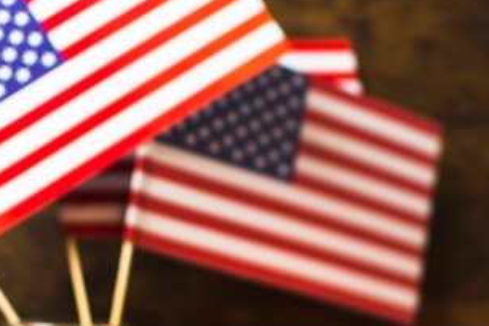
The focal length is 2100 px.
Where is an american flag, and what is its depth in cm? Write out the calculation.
Position in the image: (296, 194)
Edges: (136, 171), (430, 210)
Size in pixels = √((430 − 136)² + (210 − 171)²) = 297 px
Actual size ≈ 14.1 cm
Depth = focal length × actual size ÷ size in pixels = 2100 × 14.1 ÷ 297 = 99.7 cm
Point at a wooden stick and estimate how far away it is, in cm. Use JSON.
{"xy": [115, 323], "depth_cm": 94.5}
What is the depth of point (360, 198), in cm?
101.3
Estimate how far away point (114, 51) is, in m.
0.914
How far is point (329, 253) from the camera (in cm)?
100.4
